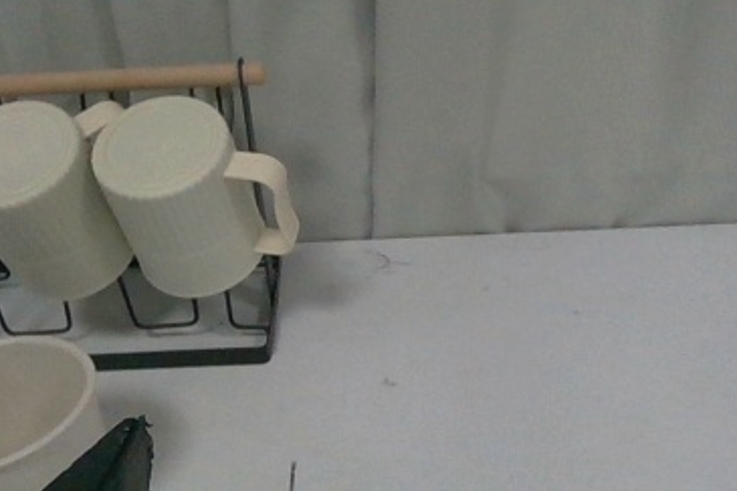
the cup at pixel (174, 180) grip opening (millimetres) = 83
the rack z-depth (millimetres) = 531
